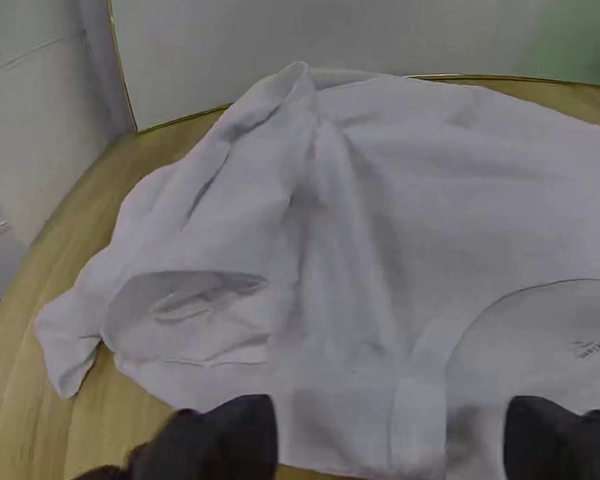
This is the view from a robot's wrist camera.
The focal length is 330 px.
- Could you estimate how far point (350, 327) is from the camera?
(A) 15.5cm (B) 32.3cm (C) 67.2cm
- (A)
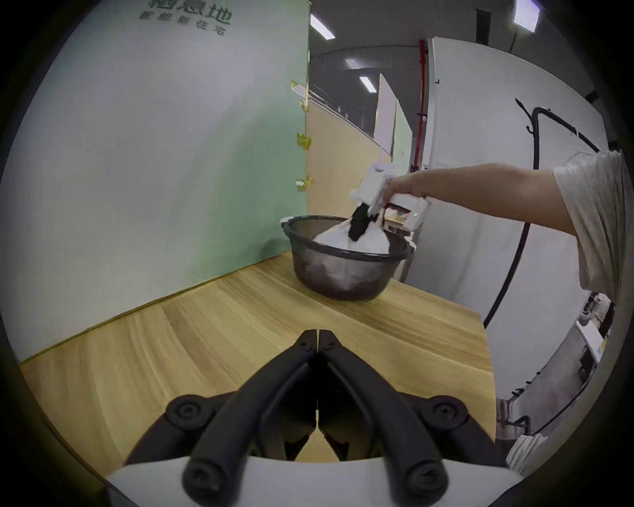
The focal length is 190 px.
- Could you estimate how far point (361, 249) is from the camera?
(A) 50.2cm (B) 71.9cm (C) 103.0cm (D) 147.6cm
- (A)
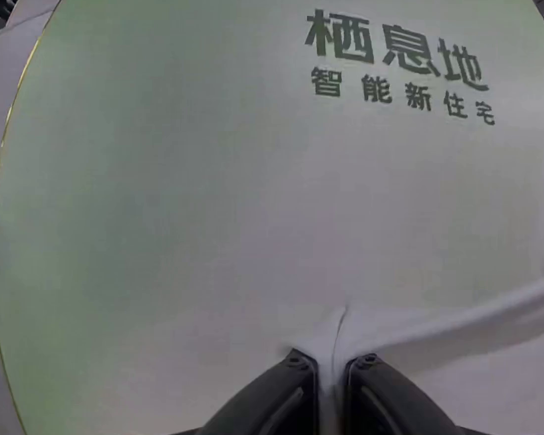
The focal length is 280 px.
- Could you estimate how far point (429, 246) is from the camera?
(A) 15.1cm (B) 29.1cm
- (B)
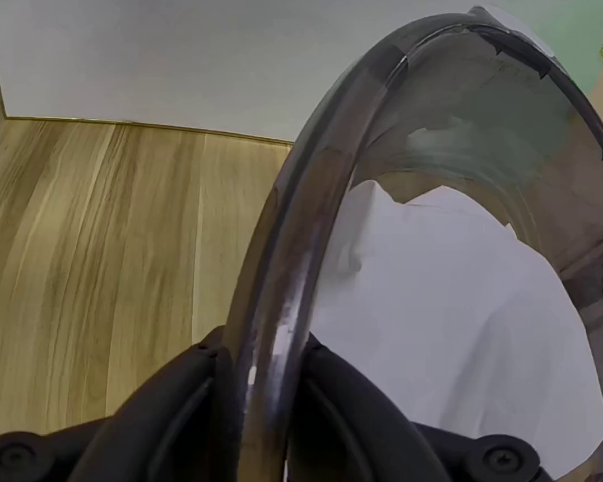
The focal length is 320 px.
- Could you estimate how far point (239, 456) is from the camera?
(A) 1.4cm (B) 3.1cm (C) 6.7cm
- (C)
